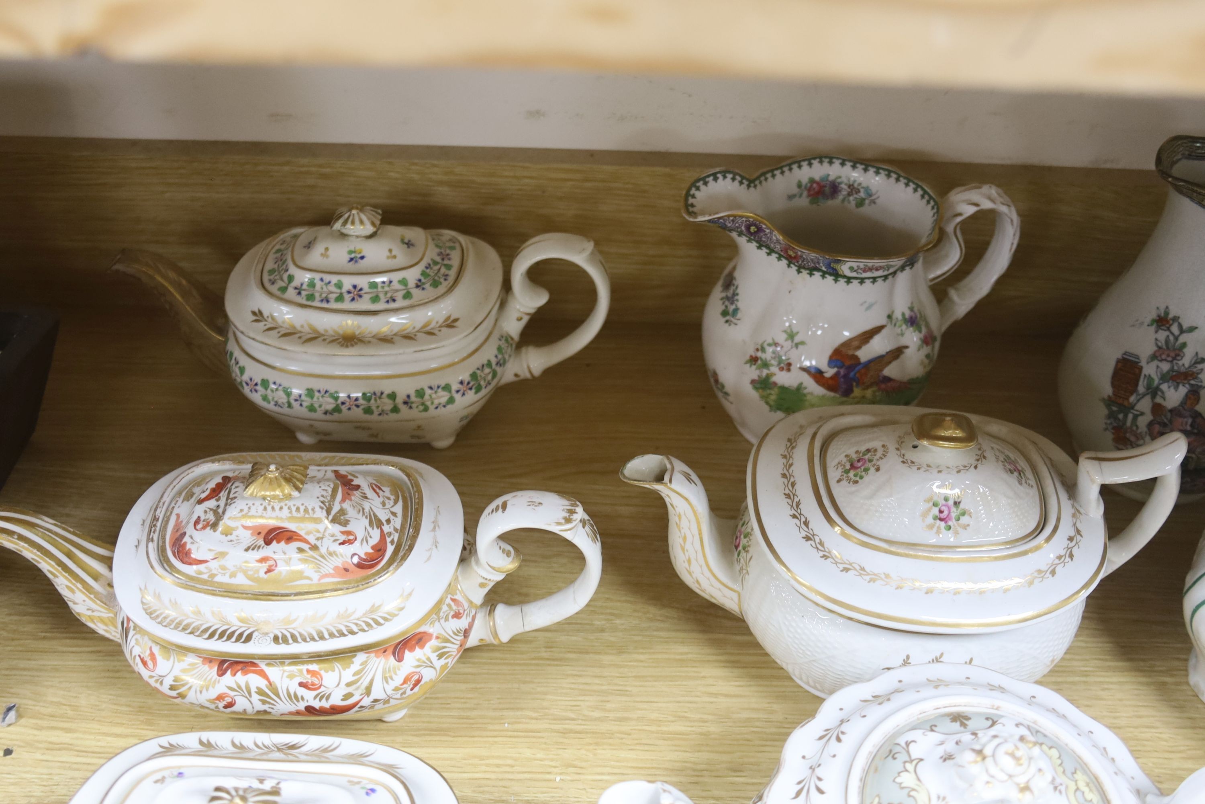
Input: Planning a pinch grasp on the teapot handle near column 509, row 559: how wide is it? (in cm) Number only.
Output: 6
Input: From the camera, how far is the teapot handle near column 509, row 559? (in cm) Number only.
Output: 57
